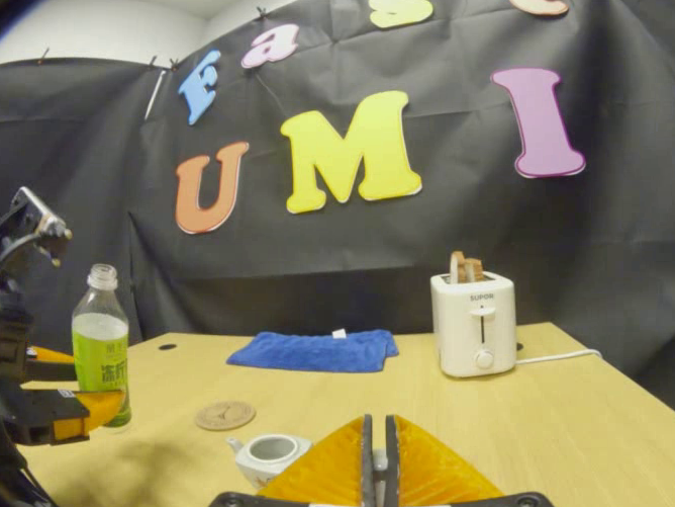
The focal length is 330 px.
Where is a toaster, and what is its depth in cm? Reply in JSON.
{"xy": [473, 306], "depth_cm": 48.5}
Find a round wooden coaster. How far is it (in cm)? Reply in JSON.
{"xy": [225, 414], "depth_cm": 42.9}
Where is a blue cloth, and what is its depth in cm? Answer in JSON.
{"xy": [352, 353], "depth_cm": 67.7}
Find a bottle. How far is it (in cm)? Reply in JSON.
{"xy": [100, 323], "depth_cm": 22.6}
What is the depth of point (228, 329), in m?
1.007
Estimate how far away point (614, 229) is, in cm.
58.7
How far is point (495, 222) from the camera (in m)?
0.682
